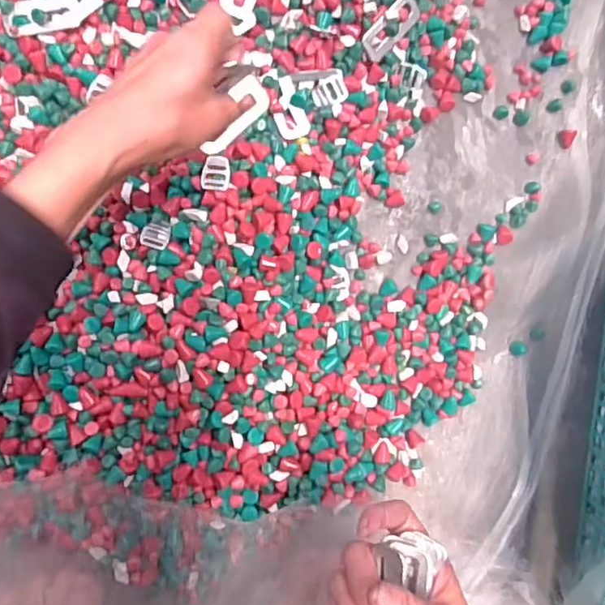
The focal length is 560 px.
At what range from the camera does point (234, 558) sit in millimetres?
485

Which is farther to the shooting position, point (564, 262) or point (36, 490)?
point (564, 262)

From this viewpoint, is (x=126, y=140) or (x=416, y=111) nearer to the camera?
(x=126, y=140)

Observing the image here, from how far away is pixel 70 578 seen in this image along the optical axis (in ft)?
1.530

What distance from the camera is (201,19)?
324mm

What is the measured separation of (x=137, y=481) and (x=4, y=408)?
0.387 ft

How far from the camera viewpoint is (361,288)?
49.7 centimetres

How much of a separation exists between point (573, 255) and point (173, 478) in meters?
0.410

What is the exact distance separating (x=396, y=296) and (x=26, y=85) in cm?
35.6

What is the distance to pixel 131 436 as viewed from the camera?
0.463 metres

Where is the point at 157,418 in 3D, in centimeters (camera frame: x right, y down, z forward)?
(-11.7, 9.5, 46.5)

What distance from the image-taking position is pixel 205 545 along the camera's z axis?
48.5 cm

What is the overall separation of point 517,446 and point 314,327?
0.219 meters

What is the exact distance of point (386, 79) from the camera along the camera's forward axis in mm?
486

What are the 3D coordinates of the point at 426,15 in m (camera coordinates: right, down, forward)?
(0.108, -0.250, 0.476)

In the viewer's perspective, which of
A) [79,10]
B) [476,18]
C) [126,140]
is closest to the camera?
[126,140]

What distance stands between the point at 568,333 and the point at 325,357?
0.238 metres

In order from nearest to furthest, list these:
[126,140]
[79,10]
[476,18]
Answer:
[126,140], [79,10], [476,18]

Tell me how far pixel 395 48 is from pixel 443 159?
10.6 cm

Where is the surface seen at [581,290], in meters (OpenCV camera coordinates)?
(0.266, -0.012, 0.524)

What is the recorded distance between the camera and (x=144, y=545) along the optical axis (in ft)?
1.535

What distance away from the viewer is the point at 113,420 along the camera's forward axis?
1.518ft
